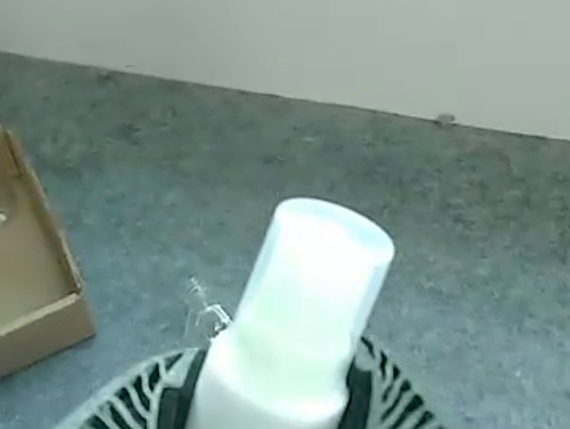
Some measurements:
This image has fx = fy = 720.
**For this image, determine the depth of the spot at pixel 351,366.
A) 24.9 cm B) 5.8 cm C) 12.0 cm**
C

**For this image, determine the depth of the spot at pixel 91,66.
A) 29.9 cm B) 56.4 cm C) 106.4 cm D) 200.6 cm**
B

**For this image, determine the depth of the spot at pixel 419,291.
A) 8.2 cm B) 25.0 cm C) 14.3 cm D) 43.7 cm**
D

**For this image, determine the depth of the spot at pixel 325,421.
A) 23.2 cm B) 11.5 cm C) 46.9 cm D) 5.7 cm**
B

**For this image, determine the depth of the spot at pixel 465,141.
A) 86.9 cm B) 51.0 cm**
B

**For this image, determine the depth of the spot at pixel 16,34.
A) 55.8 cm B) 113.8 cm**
A

